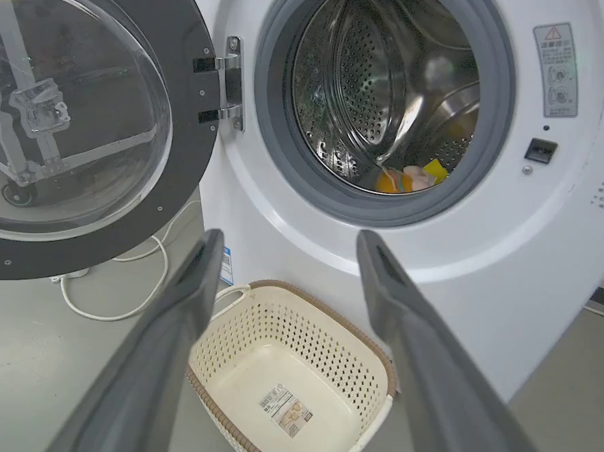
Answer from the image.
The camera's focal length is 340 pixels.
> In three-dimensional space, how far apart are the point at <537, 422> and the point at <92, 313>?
90.8 cm
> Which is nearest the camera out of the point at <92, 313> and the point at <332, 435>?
The point at <332, 435>
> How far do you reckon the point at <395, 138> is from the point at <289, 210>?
38.8 cm
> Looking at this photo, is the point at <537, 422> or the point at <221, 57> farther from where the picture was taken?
The point at <537, 422>
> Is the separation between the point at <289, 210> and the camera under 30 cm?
Nope
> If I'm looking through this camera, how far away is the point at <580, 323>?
78.9 cm
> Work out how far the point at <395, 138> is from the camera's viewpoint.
81.4 cm
